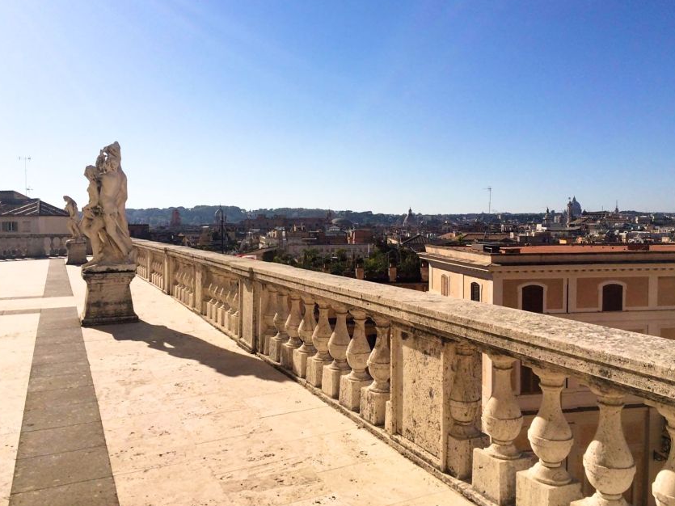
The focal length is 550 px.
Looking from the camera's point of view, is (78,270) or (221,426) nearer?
(221,426)

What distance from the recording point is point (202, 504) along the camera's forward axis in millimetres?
2832

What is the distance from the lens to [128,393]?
467cm

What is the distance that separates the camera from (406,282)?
49.6 m

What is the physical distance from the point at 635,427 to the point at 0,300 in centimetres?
2283

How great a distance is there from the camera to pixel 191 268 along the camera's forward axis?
30.4ft

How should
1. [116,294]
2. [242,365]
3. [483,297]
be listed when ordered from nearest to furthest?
1. [242,365]
2. [116,294]
3. [483,297]

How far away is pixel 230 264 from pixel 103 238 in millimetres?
2856

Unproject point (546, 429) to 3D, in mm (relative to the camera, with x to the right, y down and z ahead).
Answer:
(903, 762, 2373)

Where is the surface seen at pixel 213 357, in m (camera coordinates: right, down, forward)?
(-1.32, 1.12, 5.88)

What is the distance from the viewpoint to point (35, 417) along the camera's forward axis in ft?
13.3

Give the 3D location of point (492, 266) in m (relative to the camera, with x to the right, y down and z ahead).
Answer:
(8.21, 0.71, 29.04)

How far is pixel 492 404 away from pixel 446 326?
0.45 m

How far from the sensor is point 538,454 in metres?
2.39

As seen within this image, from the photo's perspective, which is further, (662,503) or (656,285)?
(656,285)

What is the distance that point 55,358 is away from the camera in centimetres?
585

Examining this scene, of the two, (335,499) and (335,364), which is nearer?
(335,499)

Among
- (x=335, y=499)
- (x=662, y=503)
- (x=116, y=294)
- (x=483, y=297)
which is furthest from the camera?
(x=483, y=297)

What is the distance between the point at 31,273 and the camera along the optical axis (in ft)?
50.9

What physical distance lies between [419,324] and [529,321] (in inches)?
27.7

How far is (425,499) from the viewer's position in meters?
2.79

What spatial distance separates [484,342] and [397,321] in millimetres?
844

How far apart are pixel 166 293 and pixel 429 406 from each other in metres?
8.86
